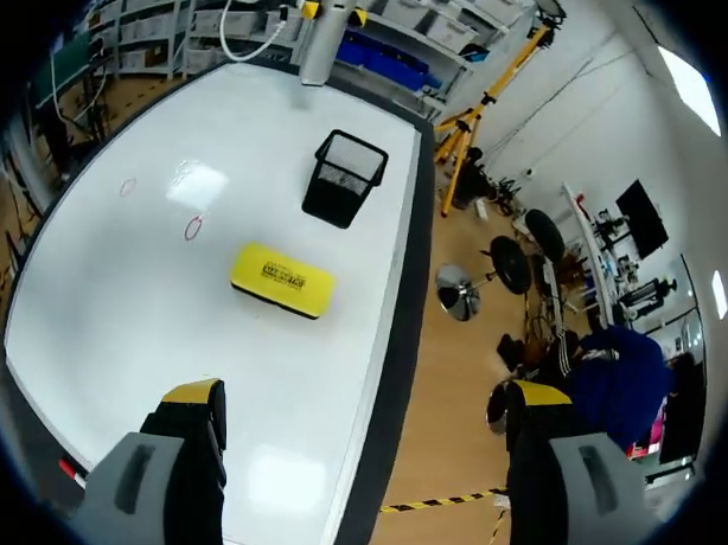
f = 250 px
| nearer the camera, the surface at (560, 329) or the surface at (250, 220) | the surface at (250, 220) |
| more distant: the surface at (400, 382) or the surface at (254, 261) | the surface at (400, 382) |
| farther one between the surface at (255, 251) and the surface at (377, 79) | the surface at (377, 79) |
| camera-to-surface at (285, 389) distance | 23 centimeters |
